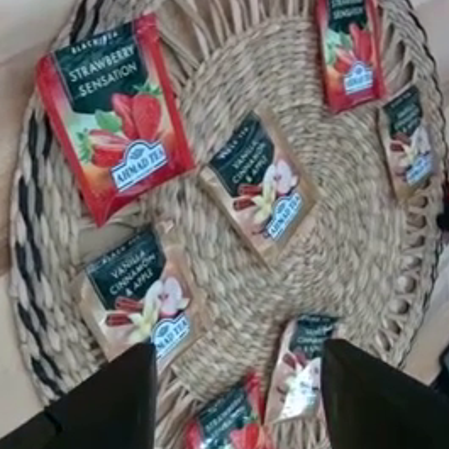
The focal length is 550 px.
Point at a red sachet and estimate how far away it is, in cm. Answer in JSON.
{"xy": [105, 82], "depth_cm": 23.5}
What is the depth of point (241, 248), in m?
0.320
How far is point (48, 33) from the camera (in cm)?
23.3
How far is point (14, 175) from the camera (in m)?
0.229
